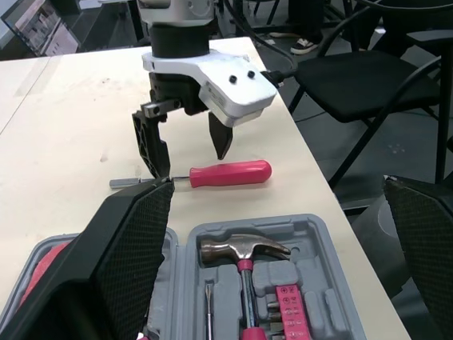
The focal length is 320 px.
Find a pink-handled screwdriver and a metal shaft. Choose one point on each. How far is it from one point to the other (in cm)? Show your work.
Pink-handled screwdriver: pixel (254, 171), depth ~ 33.4 cm
Metal shaft: pixel (248, 289), depth ~ 22.8 cm
Gap across the image ~ 8.2 cm
Depth gap = 33.4 - 22.8 = 10.6 cm
Total distance = sqrt(gap across the image**2 + depth gap**2) = sqrt(8.2**2 + 10.6**2) = 13.4 cm
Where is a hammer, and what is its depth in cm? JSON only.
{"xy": [240, 247], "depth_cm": 25.6}
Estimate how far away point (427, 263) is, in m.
0.078
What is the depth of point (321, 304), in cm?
22.2
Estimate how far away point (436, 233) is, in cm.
7.4
